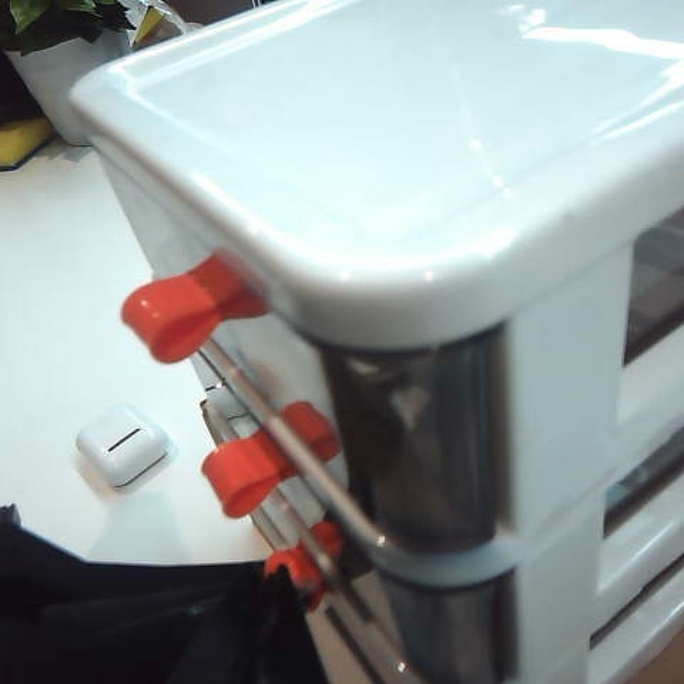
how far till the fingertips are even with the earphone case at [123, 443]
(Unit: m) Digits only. 0.235
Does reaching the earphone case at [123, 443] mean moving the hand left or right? left
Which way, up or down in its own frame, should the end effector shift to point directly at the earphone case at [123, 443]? down
